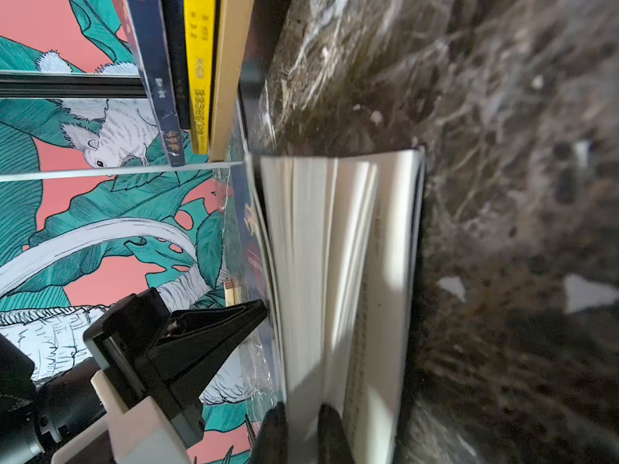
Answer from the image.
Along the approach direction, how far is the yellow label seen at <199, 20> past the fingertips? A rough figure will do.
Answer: around 9 cm
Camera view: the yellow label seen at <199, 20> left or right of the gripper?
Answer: left
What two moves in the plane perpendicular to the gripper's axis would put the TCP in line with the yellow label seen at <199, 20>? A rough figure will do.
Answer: left by 4 cm; up by 11 cm
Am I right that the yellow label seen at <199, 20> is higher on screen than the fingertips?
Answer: yes
